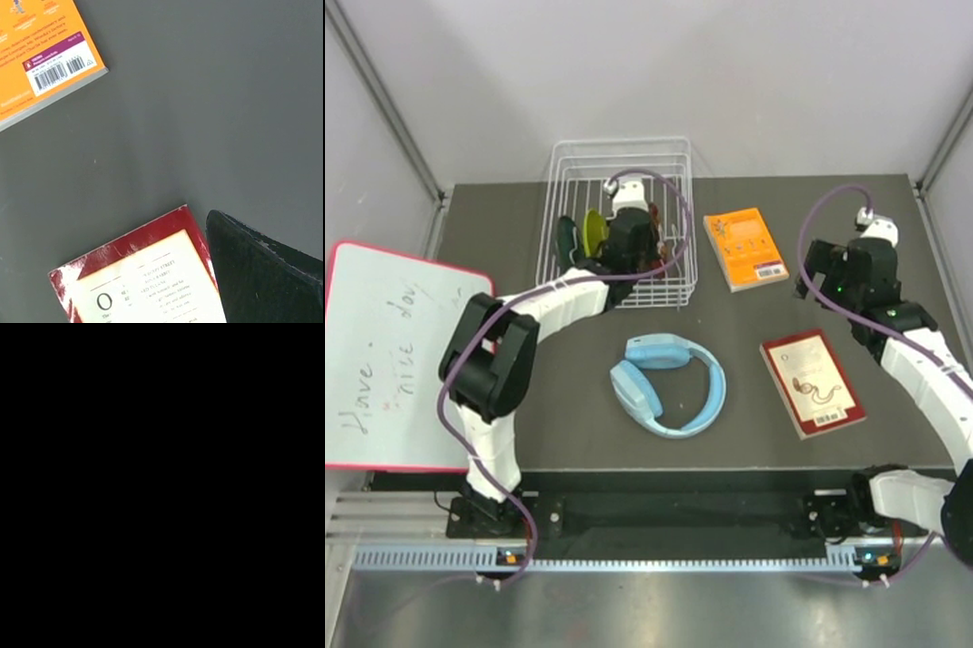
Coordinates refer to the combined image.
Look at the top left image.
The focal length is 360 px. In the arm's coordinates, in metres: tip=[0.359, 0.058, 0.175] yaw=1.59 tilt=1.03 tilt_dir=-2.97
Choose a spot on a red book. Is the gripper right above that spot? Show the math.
Red book: at (154, 313)
Spot straight below the gripper: (148, 220)
Gap right in the image ~ 0.007 m
Gap up in the image ~ -0.072 m
Image right, in the arm's axes = (cos(yaw), sin(yaw)) = (cos(1.59), sin(1.59)) = (-0.019, 1.000)
Image up, in the arm's axes = (-sin(yaw), cos(yaw)) = (-1.000, -0.019)
Move = gap right * image right + gap up * image up = 0.007 * (-0.019, 1.000) + (-0.072) * (-1.000, -0.019) = (0.072, 0.008) m
New position = tip + move = (0.359, 0.058) + (0.072, 0.008) = (0.431, 0.066) m
Length of the move = sqrt(0.072**2 + 0.008**2) = 0.072 m
Lined up (within 0.02 m)? 0.072 >= 0.02, so no
